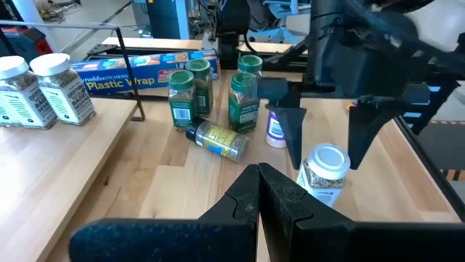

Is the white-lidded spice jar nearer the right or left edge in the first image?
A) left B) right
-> B) right
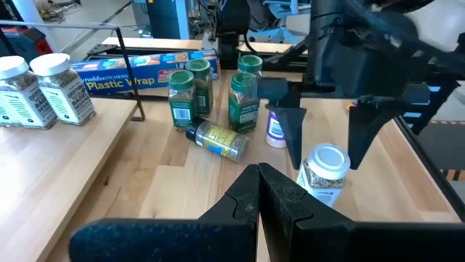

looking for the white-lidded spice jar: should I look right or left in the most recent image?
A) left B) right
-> B) right
